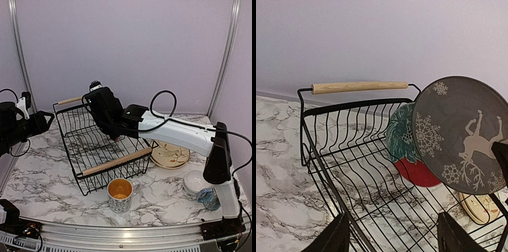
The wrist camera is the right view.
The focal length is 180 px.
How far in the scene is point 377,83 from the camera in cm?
37.5

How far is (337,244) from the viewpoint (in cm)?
7.2

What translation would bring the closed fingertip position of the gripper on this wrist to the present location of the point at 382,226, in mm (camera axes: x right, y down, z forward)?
(-7, 170, 264)

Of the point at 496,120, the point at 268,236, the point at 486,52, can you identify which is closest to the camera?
the point at 496,120

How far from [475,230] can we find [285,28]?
0.800m

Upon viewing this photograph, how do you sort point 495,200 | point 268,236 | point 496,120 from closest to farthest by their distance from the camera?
1. point 496,120
2. point 268,236
3. point 495,200

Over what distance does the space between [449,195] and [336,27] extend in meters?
0.591

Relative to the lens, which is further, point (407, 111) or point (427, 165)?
point (407, 111)

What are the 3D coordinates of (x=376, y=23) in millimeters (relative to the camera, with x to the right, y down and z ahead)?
(-20, -282, 434)

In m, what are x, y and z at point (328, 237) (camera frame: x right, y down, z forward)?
(-0.024, 0.049, 0.066)

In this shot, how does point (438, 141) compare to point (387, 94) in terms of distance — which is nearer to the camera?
point (438, 141)

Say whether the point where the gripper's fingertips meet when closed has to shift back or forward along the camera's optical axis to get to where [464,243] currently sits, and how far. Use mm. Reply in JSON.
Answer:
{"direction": "back", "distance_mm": 36}

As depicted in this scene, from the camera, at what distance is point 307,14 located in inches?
14.80

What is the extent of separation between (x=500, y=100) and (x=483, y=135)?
67mm

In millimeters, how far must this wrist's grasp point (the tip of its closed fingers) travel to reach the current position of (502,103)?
205

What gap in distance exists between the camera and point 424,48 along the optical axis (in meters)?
0.511

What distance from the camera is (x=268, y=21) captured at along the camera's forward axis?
0.356 m

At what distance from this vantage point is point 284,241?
251 millimetres

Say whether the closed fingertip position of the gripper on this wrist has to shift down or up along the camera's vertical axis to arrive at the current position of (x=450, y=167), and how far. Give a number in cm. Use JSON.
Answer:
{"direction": "down", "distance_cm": 2.4}

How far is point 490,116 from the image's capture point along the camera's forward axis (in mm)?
222

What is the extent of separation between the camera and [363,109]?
0.609 meters

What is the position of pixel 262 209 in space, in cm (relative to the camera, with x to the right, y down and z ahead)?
(-24.3, 16.4, 27.4)

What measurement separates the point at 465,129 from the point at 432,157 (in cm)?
9.7

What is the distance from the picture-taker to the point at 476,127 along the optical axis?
0.820ft

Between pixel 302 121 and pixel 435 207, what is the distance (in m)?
0.402

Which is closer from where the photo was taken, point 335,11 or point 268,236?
point 268,236

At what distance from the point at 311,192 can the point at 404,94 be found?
0.444 metres
